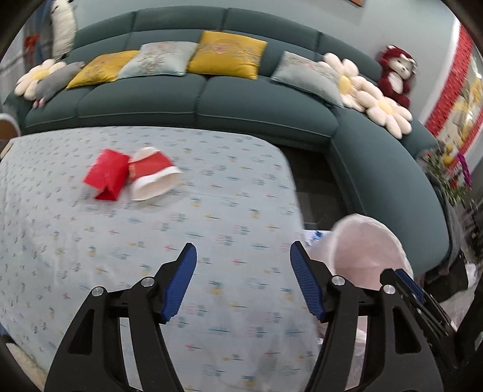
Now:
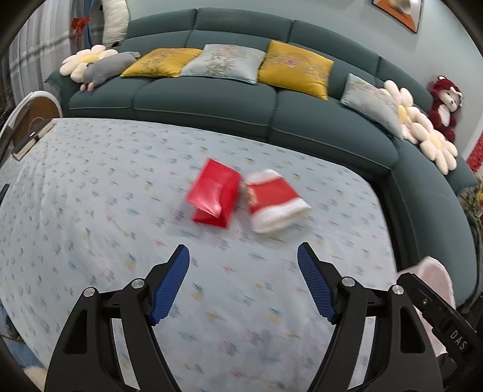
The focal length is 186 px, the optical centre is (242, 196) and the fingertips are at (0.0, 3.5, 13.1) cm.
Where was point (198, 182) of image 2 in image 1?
[92, 168]
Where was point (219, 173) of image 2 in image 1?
[109, 158]
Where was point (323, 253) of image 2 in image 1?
[197, 214]
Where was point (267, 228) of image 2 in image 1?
[146, 196]
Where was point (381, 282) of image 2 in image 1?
[275, 243]
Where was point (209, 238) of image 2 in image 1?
[104, 210]
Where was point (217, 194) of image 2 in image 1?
[105, 174]
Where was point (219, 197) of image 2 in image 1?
[107, 176]
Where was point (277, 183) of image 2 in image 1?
[155, 157]
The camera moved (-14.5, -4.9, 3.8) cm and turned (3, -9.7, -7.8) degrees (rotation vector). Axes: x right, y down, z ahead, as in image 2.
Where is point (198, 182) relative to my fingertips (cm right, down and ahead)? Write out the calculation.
In image 1: (92, 168)
Lens distortion: too large to triangulate
Depth by eye ≈ 24.5 cm
Right of the camera = (x − centre x) × depth / focal length = (198 − 242) × 24.5 / 186 = -5.8 cm
Down from the camera = (y − centre y) × depth / focal length = (182 − 196) × 24.5 / 186 = -1.8 cm
Offset = (right, down, depth) − fingertips = (-5.8, -1.8, 24.5) − (0.0, 3.5, 13.1) = (-5.8, -5.3, 11.4) cm
Between the fingers? no
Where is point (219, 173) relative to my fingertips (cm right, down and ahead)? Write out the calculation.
In image 1: (109, 158)
Lens distortion: too large to triangulate
Depth by eye ≈ 26.9 cm
Right of the camera = (x − centre x) × depth / focal length = (219 − 242) × 26.9 / 186 = -3.3 cm
Down from the camera = (y − centre y) × depth / focal length = (173 − 196) × 26.9 / 186 = -3.3 cm
Offset = (right, down, depth) − fingertips = (-3.3, -3.3, 26.9) − (0.0, 3.5, 13.1) = (-3.3, -6.8, 13.8) cm
Between the fingers? no
